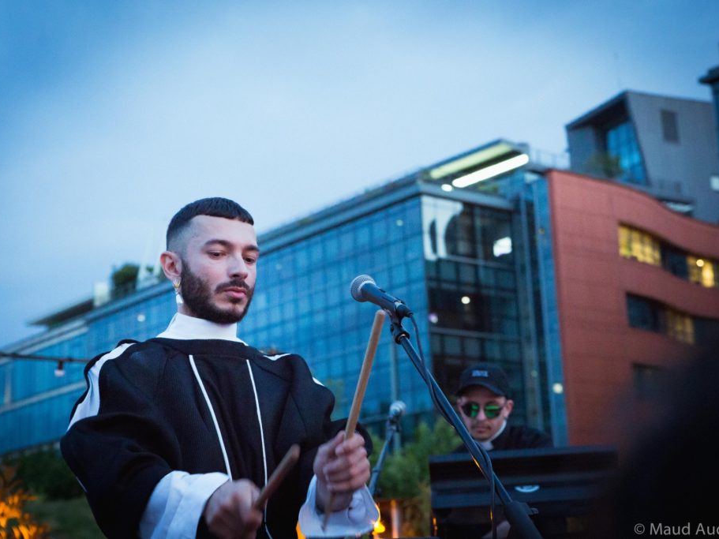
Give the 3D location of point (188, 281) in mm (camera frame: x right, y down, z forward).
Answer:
(-641, 44, 3573)

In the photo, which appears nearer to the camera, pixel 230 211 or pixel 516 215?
pixel 230 211

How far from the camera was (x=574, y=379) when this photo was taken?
37.4 metres

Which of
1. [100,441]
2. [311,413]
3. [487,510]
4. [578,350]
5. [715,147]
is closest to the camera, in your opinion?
[100,441]

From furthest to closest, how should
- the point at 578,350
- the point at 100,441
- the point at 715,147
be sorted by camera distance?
the point at 715,147, the point at 578,350, the point at 100,441

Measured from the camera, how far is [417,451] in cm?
3145

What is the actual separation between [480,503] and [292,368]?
4.05 ft

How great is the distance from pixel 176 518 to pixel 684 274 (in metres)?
44.5

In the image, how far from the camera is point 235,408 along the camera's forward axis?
323cm

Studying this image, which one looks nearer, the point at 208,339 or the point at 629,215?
the point at 208,339

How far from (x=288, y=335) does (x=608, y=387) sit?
139ft

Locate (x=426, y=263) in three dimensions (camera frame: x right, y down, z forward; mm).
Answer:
(2648, -218, 37762)

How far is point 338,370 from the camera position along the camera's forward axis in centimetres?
4028

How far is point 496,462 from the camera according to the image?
4.25m

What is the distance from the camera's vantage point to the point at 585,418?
123cm

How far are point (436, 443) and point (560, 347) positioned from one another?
853 cm

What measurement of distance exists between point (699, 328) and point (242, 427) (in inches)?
84.1

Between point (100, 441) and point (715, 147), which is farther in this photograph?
point (715, 147)

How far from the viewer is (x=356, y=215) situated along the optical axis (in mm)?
40625

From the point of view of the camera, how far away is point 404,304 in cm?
370

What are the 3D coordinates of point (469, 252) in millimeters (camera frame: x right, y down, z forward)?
(4572, -686, 39584)

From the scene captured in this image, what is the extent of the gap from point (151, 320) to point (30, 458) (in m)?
9.21

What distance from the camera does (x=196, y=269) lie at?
357cm
